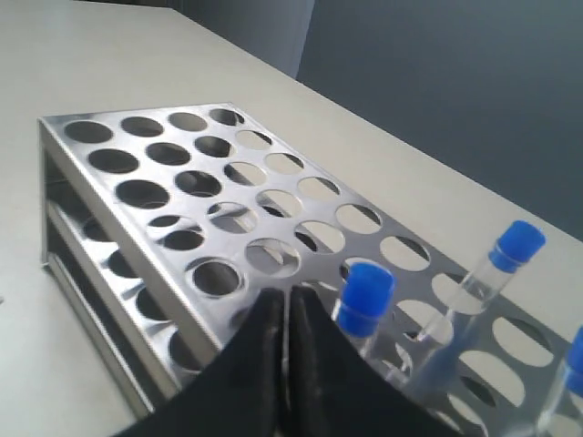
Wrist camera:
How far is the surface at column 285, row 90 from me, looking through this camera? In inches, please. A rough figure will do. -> 24
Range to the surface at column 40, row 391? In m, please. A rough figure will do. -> 0.19
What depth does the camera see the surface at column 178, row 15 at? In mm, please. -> 808
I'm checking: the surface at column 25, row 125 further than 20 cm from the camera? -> Yes.
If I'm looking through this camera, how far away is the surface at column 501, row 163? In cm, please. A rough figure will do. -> 75
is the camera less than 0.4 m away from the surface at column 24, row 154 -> Yes.
